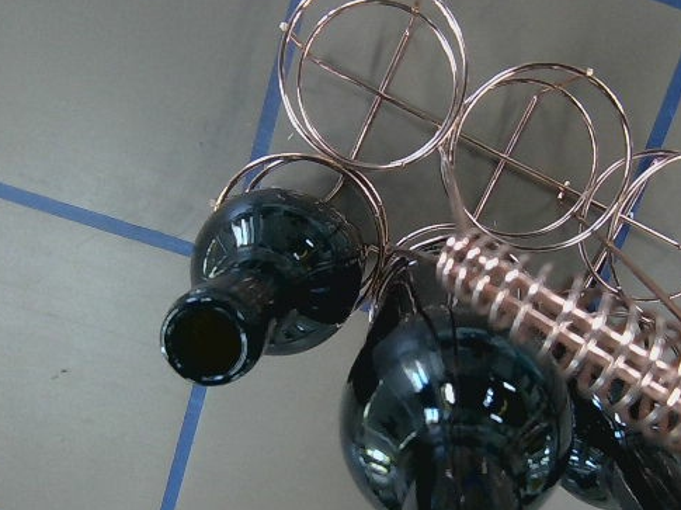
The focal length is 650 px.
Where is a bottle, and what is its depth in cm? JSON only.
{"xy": [278, 256], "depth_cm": 25.1}
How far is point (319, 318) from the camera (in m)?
0.274
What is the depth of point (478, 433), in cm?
17.9
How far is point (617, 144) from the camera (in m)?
0.416
